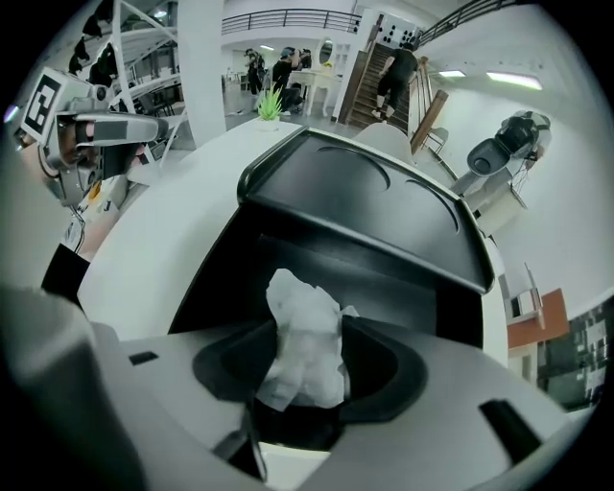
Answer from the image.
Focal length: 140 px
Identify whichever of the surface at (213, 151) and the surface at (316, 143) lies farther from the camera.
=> surface at (213, 151)
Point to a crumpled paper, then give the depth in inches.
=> (293, 297), 3.9 in
